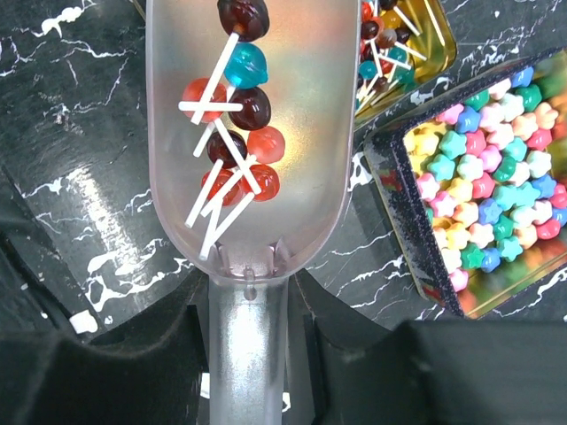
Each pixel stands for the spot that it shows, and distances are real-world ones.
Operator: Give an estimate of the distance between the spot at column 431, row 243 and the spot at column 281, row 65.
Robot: 0.226 m.
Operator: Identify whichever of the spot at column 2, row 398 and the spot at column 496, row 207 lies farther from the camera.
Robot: The spot at column 496, row 207.
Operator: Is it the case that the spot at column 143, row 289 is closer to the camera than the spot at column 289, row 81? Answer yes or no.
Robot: No.
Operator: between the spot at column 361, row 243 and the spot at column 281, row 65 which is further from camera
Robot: The spot at column 361, row 243.
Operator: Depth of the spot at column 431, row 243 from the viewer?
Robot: 0.303 m.
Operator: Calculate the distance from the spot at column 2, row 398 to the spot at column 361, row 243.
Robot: 0.328 m.
